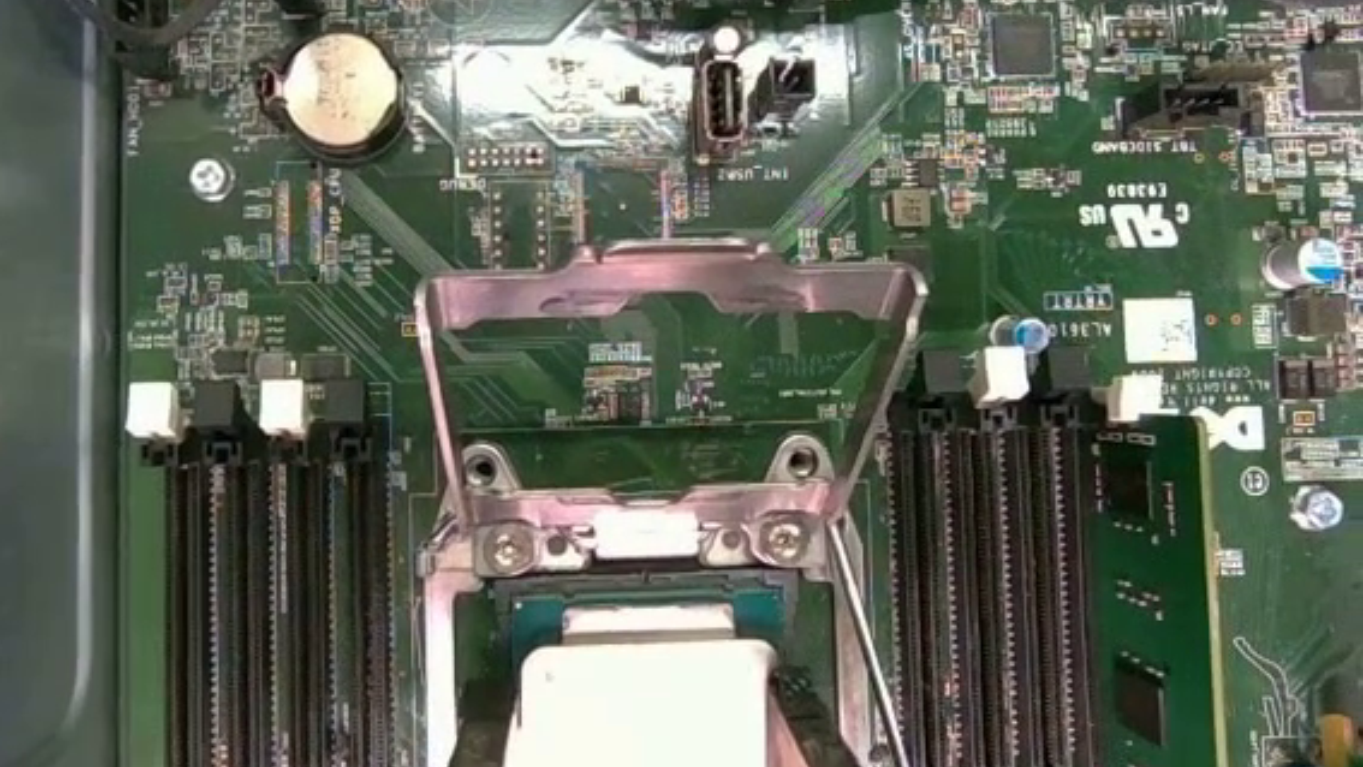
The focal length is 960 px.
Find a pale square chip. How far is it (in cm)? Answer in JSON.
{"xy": [1162, 323], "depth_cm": 17.1}
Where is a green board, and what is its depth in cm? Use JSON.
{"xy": [960, 145], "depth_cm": 17.2}
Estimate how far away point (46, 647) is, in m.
0.14
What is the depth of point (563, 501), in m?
0.16
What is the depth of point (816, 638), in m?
0.16
